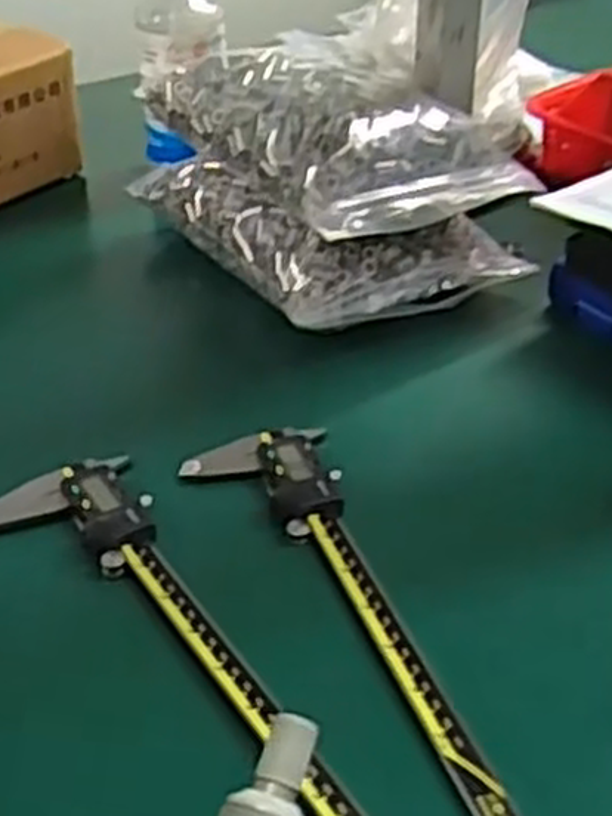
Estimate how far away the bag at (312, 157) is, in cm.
74.9
